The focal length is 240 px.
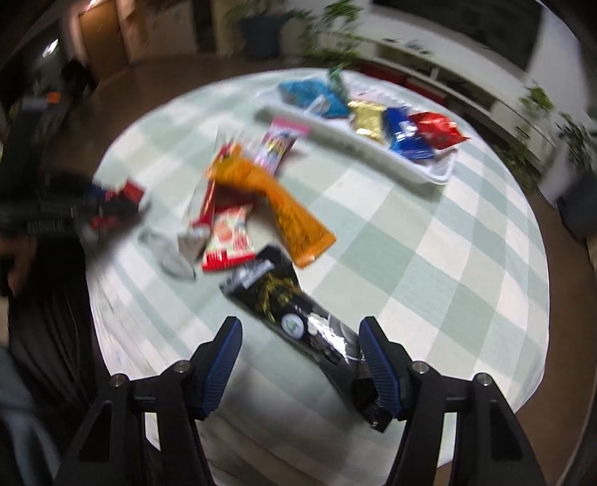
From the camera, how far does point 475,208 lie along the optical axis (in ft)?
0.776

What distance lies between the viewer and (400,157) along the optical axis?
222 millimetres

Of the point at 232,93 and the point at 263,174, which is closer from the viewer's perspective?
the point at 263,174

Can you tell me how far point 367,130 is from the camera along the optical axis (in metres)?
0.263

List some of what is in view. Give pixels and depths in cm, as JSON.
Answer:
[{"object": "black pouch", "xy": [295, 321], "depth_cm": 13.6}]

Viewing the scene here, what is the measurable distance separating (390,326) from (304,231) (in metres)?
0.101

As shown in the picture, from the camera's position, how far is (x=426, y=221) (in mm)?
219

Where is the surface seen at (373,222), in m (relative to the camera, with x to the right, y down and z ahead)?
(0.071, -0.020, 0.216)

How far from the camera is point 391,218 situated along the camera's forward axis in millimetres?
219

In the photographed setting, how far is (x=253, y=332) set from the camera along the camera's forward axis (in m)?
0.158

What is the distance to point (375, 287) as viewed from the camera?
0.181m

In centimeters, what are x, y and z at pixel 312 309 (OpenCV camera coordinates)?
(0.9, 4.0, 14.0)

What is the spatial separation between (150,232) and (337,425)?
19.2 centimetres

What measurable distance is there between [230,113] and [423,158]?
283mm

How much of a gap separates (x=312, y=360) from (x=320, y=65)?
7.404 feet

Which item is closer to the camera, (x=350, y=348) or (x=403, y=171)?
(x=350, y=348)

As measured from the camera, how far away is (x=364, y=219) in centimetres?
21.7
